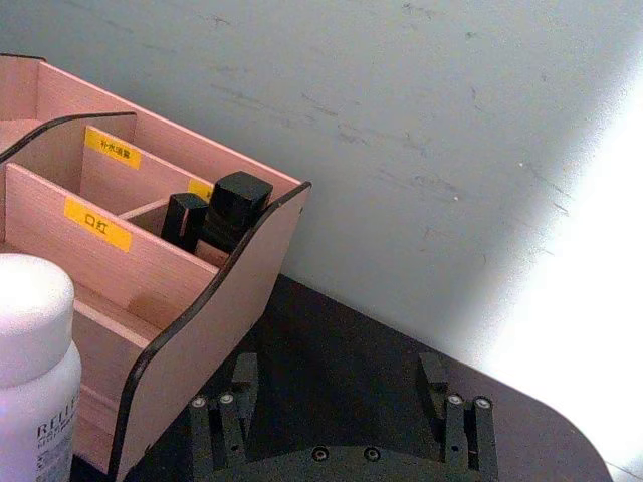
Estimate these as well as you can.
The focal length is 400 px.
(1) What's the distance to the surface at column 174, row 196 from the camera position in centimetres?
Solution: 25.3 cm
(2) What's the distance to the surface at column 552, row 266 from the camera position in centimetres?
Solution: 37.7 cm
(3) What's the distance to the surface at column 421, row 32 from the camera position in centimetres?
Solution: 33.8 cm
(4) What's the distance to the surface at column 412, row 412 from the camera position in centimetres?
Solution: 33.1 cm
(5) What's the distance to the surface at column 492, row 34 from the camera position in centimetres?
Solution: 32.4 cm
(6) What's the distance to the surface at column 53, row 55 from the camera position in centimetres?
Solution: 44.9 cm
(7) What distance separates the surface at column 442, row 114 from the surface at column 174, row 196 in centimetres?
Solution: 24.4 cm
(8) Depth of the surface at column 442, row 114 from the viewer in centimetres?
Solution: 35.6 cm
